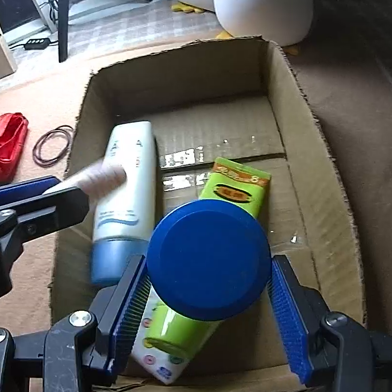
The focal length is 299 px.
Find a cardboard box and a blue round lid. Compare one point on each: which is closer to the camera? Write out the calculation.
Cardboard box: pixel (308, 120), depth ≈ 19.5 cm
Blue round lid: pixel (211, 260), depth ≈ 11.1 cm
Depths: 11.1 < 19.5
Closer: blue round lid
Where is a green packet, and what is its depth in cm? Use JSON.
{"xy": [235, 191], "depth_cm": 21.3}
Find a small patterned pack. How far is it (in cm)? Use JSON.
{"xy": [157, 357], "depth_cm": 15.3}
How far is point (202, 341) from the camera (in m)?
0.14
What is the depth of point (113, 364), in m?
0.07
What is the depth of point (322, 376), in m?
0.06
